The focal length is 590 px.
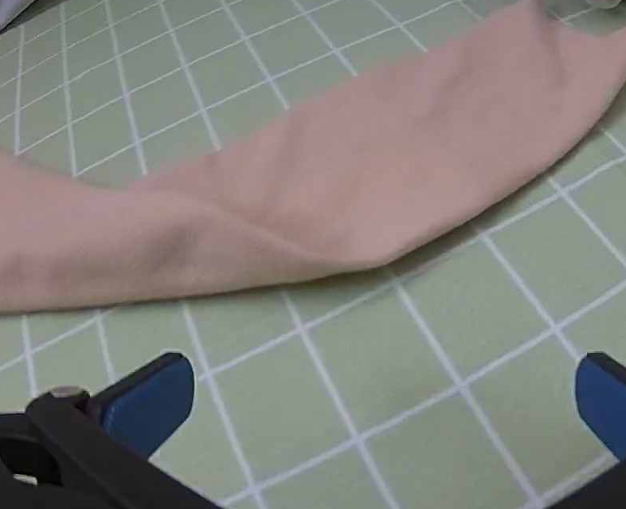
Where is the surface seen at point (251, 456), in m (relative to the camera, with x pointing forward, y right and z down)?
(0.187, -0.021, 0.066)

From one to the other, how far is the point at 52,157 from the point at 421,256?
8.21 inches

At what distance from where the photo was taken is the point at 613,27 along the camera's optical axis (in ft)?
0.85

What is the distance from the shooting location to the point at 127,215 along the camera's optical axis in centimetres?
22.4

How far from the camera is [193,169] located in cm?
26.4

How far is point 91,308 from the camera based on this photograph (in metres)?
0.24

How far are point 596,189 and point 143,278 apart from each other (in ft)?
0.59

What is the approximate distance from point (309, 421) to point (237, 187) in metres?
0.11

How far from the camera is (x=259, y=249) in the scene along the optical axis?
209mm

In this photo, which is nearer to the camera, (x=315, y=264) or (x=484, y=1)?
(x=315, y=264)

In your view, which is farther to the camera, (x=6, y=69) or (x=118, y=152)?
(x=6, y=69)

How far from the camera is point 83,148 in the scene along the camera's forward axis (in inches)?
11.70

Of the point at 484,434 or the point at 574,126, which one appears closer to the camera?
the point at 484,434

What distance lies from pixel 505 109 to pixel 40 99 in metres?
0.28

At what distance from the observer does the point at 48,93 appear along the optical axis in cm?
33.9

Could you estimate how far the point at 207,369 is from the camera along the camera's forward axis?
208mm

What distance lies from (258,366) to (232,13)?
0.753ft

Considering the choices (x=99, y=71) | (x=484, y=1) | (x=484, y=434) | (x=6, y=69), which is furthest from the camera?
(x=6, y=69)

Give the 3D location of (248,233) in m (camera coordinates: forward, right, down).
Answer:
(0.208, -0.023, -0.007)

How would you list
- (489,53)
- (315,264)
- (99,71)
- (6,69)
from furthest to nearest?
(6,69) → (99,71) → (489,53) → (315,264)

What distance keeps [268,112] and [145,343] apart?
123 mm

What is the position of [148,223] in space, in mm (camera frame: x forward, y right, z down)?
(218, -62, -11)

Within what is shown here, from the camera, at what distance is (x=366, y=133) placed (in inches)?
9.98
